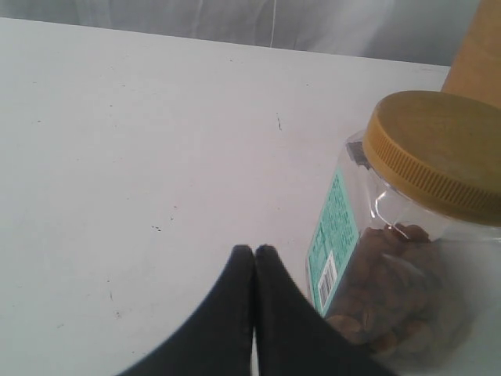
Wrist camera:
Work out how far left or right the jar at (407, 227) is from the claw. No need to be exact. right: 71 mm
